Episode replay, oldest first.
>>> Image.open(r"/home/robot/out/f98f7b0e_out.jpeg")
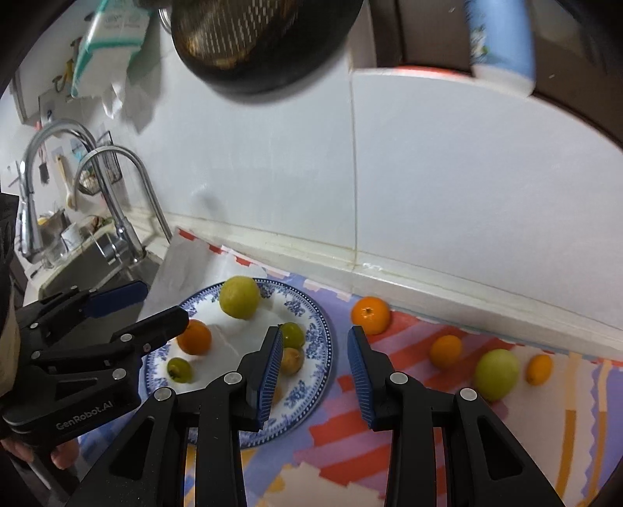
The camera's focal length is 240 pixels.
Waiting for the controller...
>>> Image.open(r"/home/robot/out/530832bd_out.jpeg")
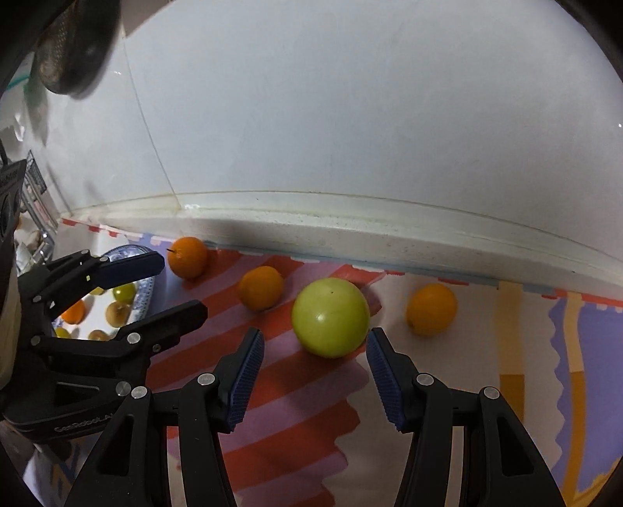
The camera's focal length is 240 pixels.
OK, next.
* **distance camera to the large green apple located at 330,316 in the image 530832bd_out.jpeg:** 13.1 cm
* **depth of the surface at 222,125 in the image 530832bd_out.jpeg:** 14.6 cm
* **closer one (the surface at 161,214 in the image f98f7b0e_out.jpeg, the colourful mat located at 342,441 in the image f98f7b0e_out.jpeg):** the colourful mat located at 342,441 in the image f98f7b0e_out.jpeg
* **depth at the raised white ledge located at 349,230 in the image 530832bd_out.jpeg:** 17.1 cm
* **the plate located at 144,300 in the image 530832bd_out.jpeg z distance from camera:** 18.6 cm
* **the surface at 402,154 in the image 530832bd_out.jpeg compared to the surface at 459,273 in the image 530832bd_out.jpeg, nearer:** the surface at 402,154 in the image 530832bd_out.jpeg
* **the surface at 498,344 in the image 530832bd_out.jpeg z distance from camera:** 13.3 cm
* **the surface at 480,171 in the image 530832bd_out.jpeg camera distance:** 11.7 cm
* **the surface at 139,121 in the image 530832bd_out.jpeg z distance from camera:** 15.1 cm
